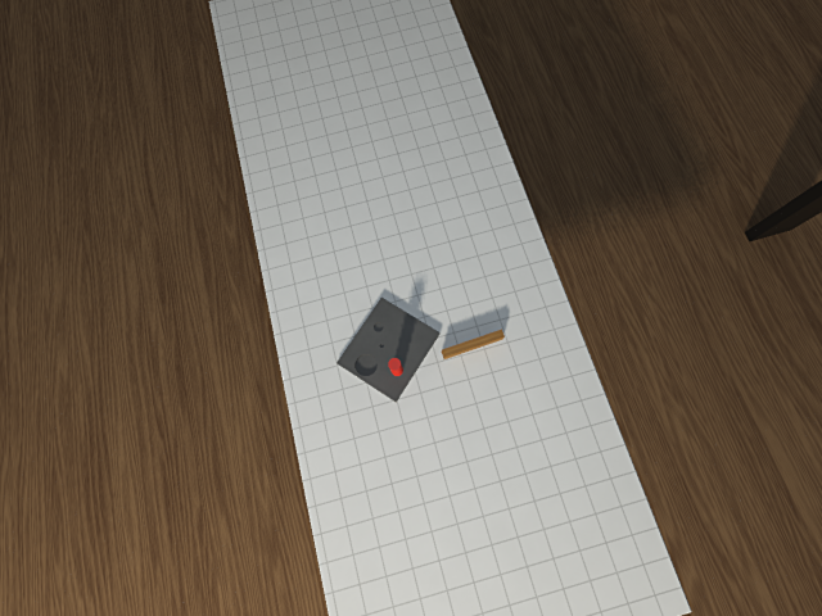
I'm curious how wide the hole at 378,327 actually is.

17 mm

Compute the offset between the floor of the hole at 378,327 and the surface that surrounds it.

4 mm

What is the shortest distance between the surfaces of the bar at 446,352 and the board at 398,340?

19 mm

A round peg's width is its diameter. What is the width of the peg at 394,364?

20 mm

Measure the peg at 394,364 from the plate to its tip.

66 mm

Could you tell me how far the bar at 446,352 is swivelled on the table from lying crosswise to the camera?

19 degrees

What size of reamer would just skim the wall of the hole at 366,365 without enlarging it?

39 mm

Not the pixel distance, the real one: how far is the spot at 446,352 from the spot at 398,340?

87 mm

